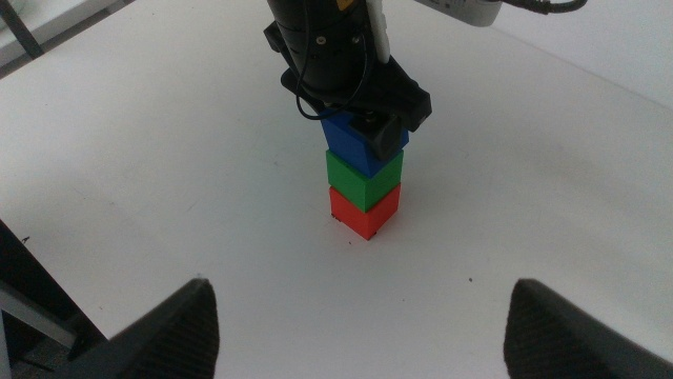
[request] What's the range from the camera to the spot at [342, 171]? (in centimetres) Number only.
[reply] 40.6
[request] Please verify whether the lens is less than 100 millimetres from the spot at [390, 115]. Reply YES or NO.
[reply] NO
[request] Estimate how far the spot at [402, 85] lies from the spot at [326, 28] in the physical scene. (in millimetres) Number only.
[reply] 65
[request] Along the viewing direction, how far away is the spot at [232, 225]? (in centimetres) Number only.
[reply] 48.9
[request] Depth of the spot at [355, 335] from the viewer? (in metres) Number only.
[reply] 0.423
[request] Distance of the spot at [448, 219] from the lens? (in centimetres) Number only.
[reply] 48.6
